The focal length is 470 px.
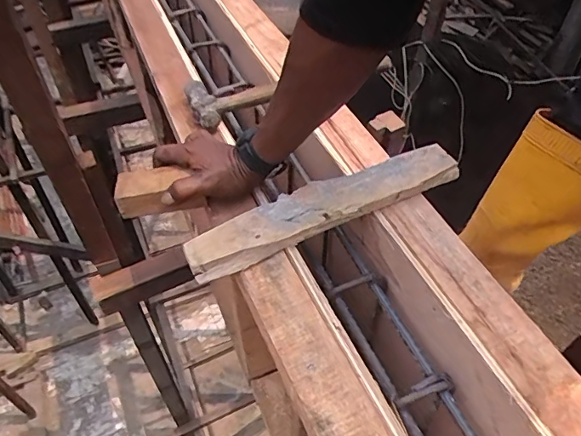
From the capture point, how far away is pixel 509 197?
0.715 m

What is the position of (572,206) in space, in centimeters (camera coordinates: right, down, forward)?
(40.0, -1.6, 67.9)

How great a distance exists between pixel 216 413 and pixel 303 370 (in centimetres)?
143.8

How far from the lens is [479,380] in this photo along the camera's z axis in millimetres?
456

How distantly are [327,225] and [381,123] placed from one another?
2.107 ft

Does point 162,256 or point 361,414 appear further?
point 162,256

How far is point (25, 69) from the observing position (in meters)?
0.704

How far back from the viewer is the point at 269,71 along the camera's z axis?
29.64 inches

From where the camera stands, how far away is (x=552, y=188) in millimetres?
674

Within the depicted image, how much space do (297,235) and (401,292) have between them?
0.140 meters

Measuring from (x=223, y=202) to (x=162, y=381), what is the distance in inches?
41.00

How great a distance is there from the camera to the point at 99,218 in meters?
0.876

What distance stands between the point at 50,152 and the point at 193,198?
0.310 meters

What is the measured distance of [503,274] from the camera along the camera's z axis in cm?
80.4

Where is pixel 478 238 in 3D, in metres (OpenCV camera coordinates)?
(0.302, 0.033, 0.768)

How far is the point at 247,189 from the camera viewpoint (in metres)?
0.563

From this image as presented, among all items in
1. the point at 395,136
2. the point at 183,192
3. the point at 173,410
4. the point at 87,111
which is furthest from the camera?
the point at 173,410

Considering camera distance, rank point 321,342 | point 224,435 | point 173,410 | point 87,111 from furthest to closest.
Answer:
point 224,435, point 173,410, point 87,111, point 321,342

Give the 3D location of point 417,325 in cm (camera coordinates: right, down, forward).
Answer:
(14.1, 12.0, 52.9)

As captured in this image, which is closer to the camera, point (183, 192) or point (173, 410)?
point (183, 192)

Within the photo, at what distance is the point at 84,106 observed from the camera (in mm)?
1314

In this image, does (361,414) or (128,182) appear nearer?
(361,414)

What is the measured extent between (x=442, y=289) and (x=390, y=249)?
0.080 meters
